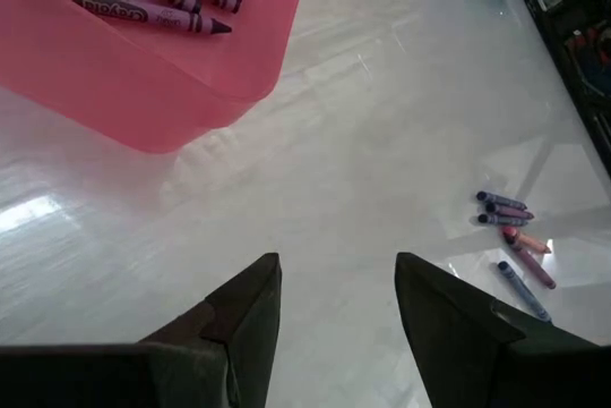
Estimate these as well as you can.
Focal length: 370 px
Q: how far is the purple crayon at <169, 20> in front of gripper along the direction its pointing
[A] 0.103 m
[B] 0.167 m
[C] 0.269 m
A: [A]
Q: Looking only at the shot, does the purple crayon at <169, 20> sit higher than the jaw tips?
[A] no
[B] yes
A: [B]
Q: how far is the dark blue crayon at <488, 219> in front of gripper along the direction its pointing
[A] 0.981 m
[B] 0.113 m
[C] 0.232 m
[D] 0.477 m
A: [C]
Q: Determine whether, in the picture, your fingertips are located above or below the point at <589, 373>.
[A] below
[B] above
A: [B]
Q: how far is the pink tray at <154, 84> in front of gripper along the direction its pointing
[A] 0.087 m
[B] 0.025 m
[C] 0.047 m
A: [B]
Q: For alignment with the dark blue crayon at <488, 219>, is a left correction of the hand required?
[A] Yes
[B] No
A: [B]
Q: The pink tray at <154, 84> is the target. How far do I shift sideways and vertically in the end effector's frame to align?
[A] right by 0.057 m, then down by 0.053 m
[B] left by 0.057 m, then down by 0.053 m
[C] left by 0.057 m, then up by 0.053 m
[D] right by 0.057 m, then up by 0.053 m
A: [C]
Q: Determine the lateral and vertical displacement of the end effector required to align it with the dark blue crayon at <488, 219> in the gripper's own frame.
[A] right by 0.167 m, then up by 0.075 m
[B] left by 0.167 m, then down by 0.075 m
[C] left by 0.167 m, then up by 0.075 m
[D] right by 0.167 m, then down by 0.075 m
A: [D]
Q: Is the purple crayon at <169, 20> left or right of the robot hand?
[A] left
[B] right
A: [A]
